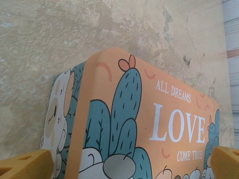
**Question:** What is the projected distance from the fingertips to the box lid seen at x=163, y=122 along the approach direction?
(a) 0.008 m
(b) 0.029 m
(c) 0.015 m
**Answer:** (b)

**Question:** quick check: the box lid seen at x=163, y=122 left or right of the tool tip
(a) right
(b) left
**Answer:** (a)

